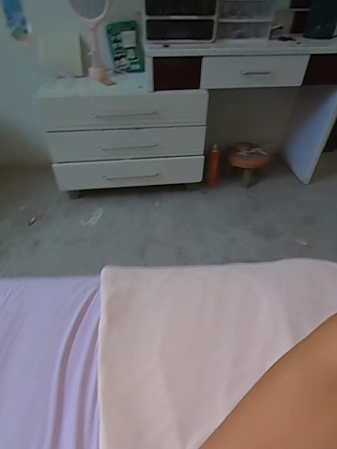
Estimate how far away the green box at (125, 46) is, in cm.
161.3
